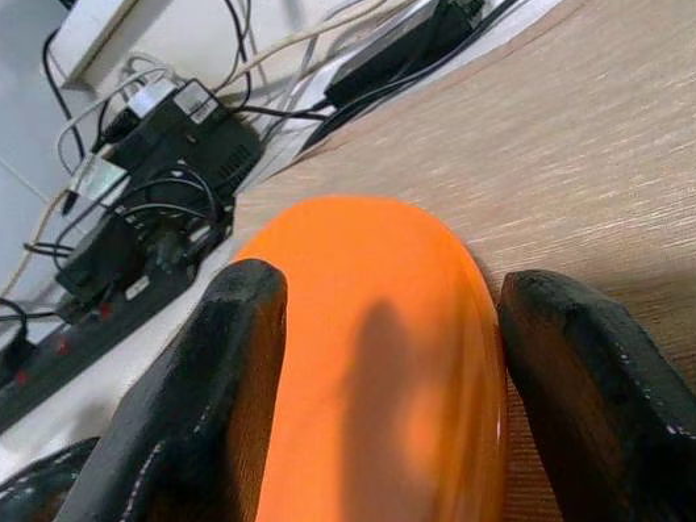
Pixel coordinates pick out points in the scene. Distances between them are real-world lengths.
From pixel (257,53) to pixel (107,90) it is 10.8 inches.
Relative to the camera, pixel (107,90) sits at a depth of 27.5 inches.
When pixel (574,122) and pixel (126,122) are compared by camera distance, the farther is pixel (126,122).
